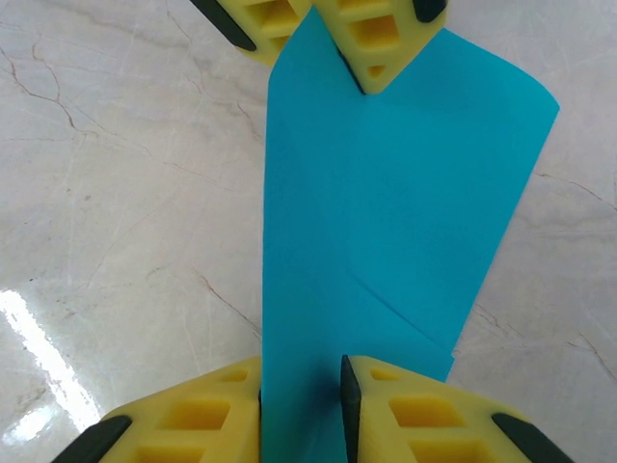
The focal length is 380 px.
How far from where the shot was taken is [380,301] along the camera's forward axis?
0.112 metres

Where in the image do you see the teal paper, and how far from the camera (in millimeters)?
(386, 211), 118 millimeters

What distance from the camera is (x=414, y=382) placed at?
0.074 meters

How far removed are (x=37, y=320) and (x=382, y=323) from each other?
101 mm

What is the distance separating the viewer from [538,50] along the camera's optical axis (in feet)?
0.472

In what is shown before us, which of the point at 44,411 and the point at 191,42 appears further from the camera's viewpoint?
the point at 191,42

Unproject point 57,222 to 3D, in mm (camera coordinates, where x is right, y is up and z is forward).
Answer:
(-77, 3, 117)

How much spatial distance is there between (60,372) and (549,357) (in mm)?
145

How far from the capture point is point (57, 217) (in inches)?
4.62

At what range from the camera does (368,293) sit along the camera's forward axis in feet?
0.368

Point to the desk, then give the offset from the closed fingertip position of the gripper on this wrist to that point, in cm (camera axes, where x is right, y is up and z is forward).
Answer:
(97, 192), offset (-6.7, 4.8, 2.7)

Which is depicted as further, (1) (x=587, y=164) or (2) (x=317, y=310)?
(1) (x=587, y=164)

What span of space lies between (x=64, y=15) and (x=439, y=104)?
0.451 ft

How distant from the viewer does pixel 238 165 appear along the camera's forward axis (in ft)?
0.410

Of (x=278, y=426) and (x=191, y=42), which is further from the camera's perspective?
(x=191, y=42)

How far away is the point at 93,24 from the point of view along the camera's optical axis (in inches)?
5.34

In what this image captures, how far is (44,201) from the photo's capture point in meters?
0.119

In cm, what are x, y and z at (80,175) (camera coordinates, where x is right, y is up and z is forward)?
(-7.2, 1.9, 12.1)

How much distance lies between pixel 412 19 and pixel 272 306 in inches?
2.59
